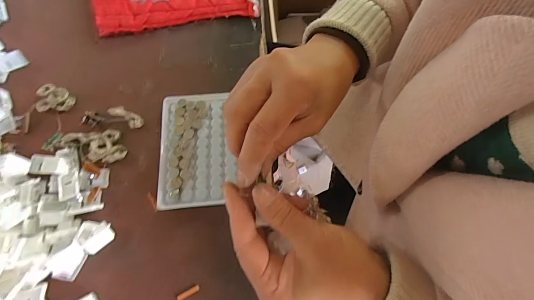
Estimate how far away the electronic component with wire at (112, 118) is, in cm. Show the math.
Edges: (83, 116), (144, 121)
True size ≈ 7.2 cm
Size in the image = √((144 − 83)² + (121 − 116)²) = 61 px
Focal length ≈ 310 px
Depth = focal length × true size ÷ size in the image = 310 × 7.2 ÷ 61 = 36.6 cm
